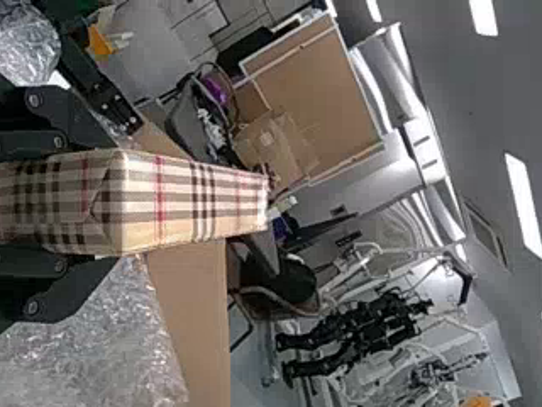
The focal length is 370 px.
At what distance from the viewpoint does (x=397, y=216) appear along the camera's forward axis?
17.937 feet

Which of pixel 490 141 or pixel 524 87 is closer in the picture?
pixel 524 87

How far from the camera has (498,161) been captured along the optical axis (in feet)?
12.272

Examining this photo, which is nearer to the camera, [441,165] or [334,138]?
[334,138]

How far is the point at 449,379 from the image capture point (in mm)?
3541

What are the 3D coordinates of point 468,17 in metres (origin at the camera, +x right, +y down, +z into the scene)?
(1.677, -1.581, 3.105)

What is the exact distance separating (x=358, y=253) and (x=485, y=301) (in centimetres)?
364.3

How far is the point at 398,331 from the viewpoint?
119.49 inches

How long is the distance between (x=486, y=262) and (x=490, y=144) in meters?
2.294

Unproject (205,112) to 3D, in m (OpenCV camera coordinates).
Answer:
(-0.277, -0.384, 1.551)

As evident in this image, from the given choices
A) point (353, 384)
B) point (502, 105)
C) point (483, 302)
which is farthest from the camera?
point (483, 302)

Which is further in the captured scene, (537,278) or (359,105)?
(537,278)

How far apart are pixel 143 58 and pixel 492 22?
3.017 meters

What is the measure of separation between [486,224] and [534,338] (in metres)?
1.749

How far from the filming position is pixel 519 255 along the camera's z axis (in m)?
4.281

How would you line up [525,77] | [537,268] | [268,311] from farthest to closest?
[537,268] → [525,77] → [268,311]

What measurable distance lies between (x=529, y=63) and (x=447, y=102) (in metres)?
1.478

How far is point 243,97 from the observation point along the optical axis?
11.388 ft

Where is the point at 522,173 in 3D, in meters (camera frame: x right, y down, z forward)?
(2.352, -0.278, 3.426)

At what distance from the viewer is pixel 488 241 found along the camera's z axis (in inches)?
192.02

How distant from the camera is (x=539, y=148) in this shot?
10.016 ft

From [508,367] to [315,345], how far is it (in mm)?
5136

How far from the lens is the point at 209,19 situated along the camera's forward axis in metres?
4.222
